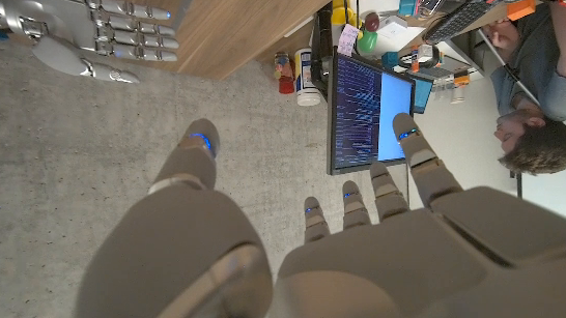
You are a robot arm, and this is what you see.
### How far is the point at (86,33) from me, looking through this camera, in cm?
37.9 cm

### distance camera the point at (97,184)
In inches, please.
29.7 in

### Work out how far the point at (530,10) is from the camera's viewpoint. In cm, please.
70.4 cm

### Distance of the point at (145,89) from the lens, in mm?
845 mm

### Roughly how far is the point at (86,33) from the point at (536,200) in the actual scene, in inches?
79.9 in

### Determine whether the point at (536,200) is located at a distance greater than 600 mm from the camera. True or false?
true

